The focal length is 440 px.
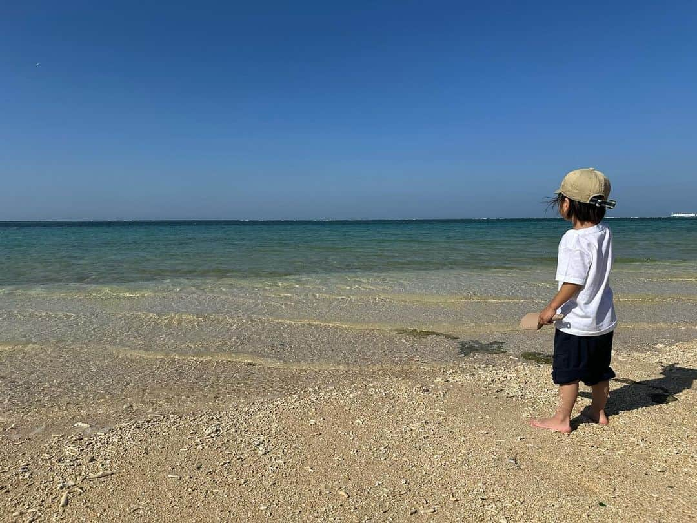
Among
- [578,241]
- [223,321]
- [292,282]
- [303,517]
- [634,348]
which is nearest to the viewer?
[303,517]

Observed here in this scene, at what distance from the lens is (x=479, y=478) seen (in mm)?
2473

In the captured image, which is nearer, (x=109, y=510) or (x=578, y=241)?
(x=109, y=510)

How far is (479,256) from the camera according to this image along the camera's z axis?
54.4ft

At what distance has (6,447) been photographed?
9.38 feet

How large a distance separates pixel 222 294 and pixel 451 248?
13.4 metres

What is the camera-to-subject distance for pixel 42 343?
544 cm

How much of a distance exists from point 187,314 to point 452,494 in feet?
18.7

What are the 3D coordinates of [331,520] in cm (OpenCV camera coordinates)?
(-8, 126, 214)

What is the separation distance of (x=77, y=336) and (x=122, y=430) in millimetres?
3321

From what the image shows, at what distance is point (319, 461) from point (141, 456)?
111cm

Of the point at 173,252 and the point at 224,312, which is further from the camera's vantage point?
the point at 173,252

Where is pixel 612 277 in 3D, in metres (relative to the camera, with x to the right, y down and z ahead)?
(6.55, 0.41, 10.89)

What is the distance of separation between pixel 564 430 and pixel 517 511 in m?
1.06

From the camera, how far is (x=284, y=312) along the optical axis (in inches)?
288

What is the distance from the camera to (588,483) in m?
2.42

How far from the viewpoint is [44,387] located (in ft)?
13.1

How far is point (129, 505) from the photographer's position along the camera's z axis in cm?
224

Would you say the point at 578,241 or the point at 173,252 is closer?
the point at 578,241

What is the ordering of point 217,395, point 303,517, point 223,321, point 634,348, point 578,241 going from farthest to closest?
point 223,321
point 634,348
point 217,395
point 578,241
point 303,517

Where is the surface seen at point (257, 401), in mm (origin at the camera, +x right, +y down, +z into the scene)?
(-759, 1161, 3650)

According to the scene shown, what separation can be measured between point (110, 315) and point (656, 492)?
7.16 meters

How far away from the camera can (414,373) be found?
14.3ft
